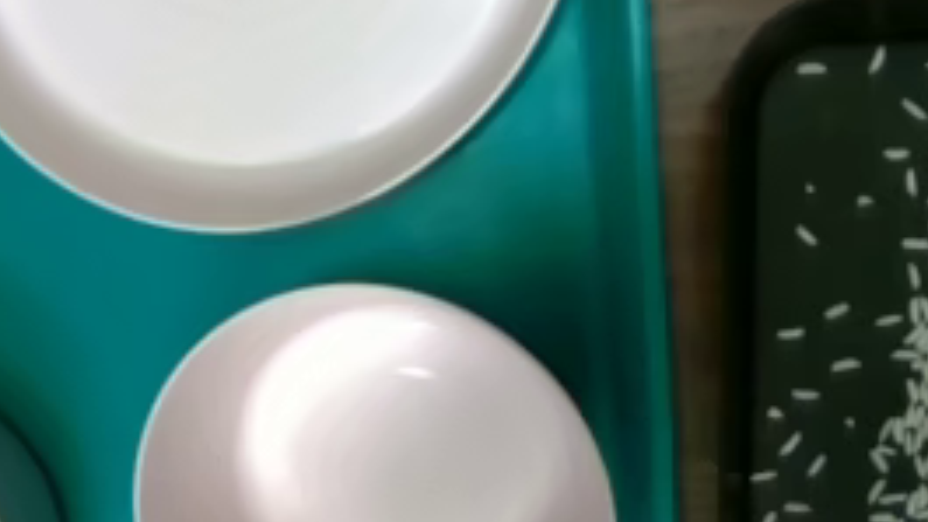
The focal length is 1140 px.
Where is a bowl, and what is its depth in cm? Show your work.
Position in the image: (376, 499)
Edge pixels: (138, 520), (614, 520)
Size in pixels = 614 - 138 = 476 px
Real size ~ 12.0 cm
Depth = focal length * real size / size in pixels = 1140 * 12.0 / 476 = 28.7 cm
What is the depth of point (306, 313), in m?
0.282
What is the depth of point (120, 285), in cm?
33.2
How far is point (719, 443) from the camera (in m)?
0.295
